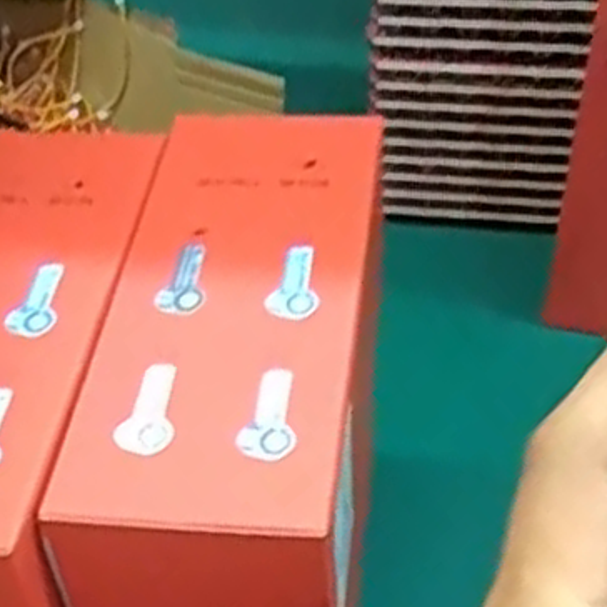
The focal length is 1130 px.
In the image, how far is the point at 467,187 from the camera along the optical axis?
24.45 inches

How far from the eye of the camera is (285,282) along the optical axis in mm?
337

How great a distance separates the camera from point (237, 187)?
378 mm

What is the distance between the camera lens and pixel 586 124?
493 millimetres

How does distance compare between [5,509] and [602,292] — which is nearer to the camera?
[5,509]

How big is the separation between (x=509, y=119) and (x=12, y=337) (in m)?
0.339

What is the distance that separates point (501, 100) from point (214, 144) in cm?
23.3

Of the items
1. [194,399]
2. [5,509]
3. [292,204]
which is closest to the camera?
[5,509]

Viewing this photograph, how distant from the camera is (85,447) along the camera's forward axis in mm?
296

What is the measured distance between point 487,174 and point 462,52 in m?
0.070

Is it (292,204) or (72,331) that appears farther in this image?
(292,204)

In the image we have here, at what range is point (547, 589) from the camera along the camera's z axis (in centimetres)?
20.5

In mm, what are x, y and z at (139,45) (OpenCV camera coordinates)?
(-93, -143, 665)

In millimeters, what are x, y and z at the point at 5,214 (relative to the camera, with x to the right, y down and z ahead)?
(-97, -28, 373)

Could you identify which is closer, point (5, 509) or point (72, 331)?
point (5, 509)

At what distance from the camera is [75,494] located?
11.24 inches

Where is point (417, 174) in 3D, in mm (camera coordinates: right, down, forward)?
(59, -65, 612)

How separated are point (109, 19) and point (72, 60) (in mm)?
40

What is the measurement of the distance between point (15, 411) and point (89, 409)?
0.066 ft

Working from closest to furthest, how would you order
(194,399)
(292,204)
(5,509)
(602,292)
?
(5,509) → (194,399) → (292,204) → (602,292)

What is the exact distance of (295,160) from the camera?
1.264ft

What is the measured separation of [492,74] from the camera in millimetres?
579

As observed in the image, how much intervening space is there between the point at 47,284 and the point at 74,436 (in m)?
0.063
